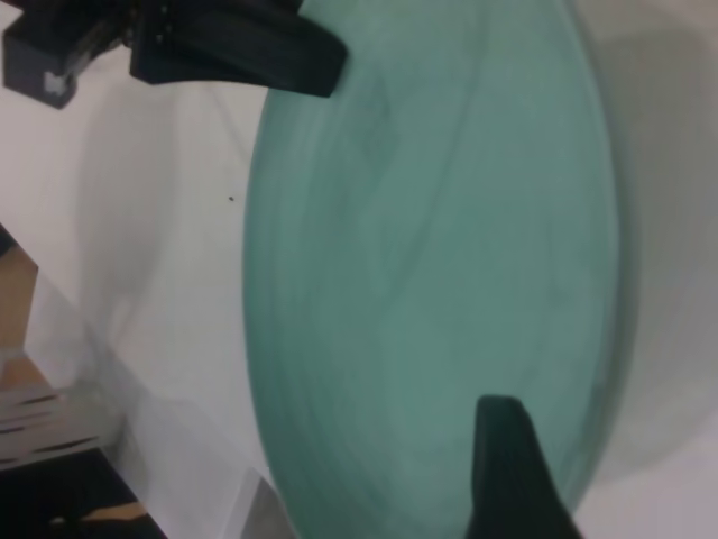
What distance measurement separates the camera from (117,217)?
1.603ft

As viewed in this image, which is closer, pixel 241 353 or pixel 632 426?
pixel 632 426

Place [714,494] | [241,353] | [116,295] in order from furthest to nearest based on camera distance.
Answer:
[116,295] → [241,353] → [714,494]

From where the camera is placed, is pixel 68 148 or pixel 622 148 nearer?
pixel 622 148

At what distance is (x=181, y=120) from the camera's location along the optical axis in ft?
1.420

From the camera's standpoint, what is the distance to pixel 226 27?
0.256 m

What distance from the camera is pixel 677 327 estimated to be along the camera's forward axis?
240 mm

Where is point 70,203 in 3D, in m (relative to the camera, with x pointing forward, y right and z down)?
(0.534, -0.219, -0.056)

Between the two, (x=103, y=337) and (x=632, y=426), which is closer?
(x=632, y=426)

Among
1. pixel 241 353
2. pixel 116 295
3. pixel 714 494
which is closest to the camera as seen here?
pixel 714 494

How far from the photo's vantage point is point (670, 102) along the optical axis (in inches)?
9.42

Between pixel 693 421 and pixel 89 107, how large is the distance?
0.449 m

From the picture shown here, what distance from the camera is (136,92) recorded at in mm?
465

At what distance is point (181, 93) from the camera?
17.00 inches

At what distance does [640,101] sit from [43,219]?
48.0cm

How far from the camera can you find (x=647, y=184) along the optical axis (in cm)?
24.5

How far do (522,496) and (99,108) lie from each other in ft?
1.577

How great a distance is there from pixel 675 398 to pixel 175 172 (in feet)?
1.050

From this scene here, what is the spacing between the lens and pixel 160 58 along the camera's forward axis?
257 mm

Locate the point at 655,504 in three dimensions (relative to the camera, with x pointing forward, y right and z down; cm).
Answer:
(24.7, 10.9, 8.2)

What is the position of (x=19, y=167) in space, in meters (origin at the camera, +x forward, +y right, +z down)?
(0.591, -0.286, -0.092)

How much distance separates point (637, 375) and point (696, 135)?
86 mm

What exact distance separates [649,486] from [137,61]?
24.3cm
